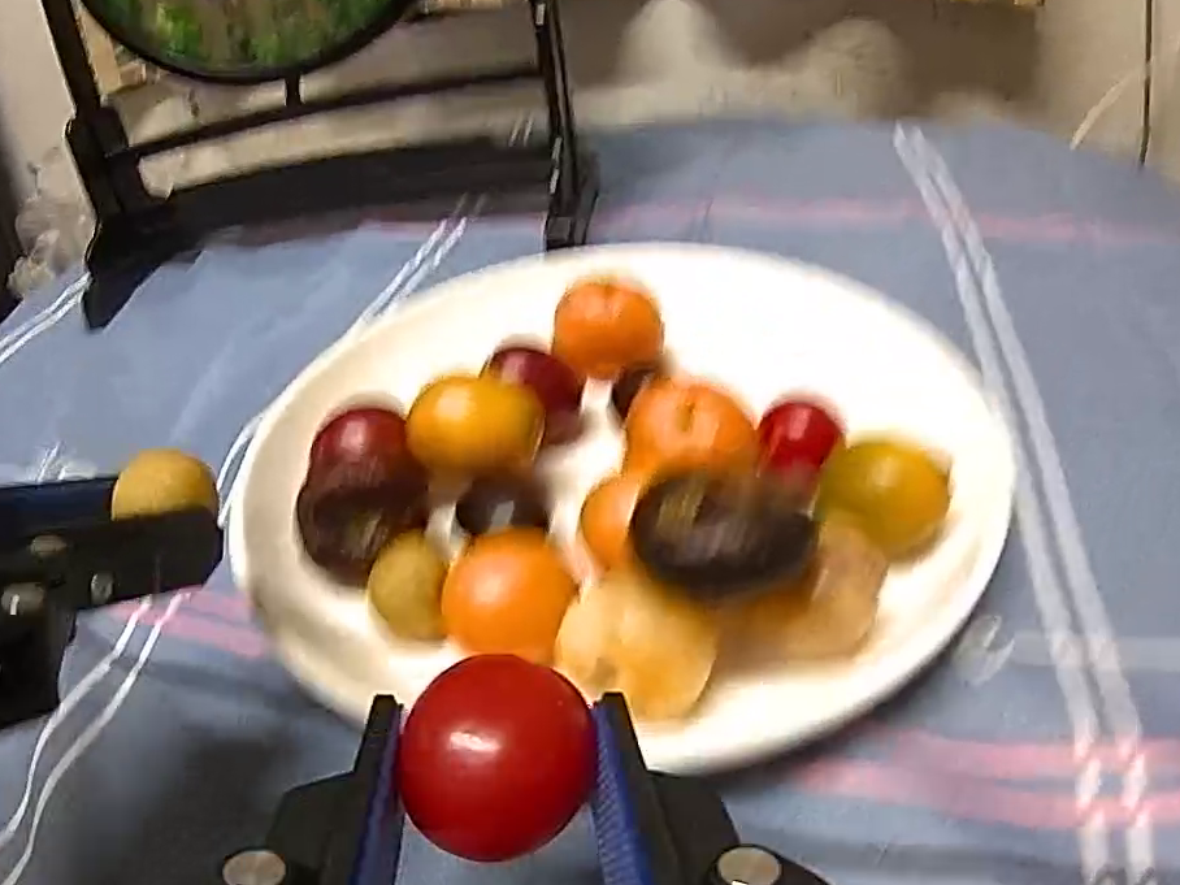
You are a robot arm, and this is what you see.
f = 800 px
Suppose the pale fruit at (632,640) and the red fruit at (524,363) traded spots. Would the pale fruit at (632,640) then be nearer the camera than the red fruit at (524,363)? No
Stretching a string straight from the camera to each, which of the red fruit at (524,363) or the pale fruit at (632,640) needs more string? The red fruit
